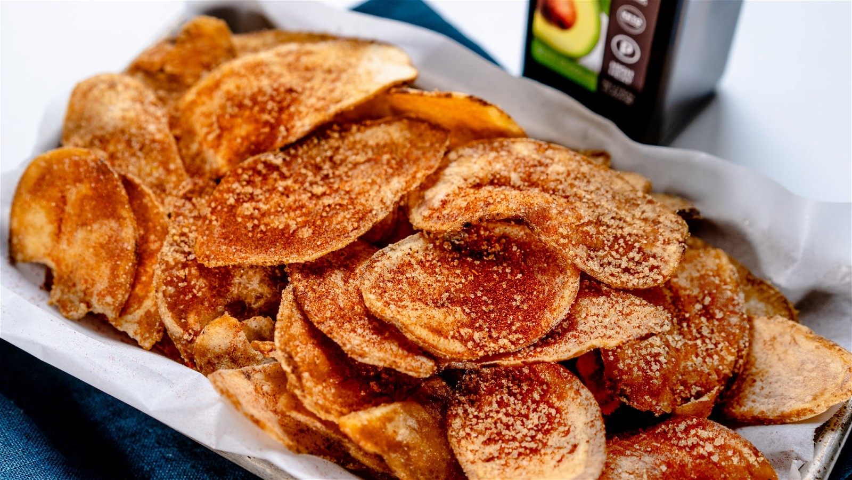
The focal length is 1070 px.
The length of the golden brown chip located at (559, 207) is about 7 centimeters.
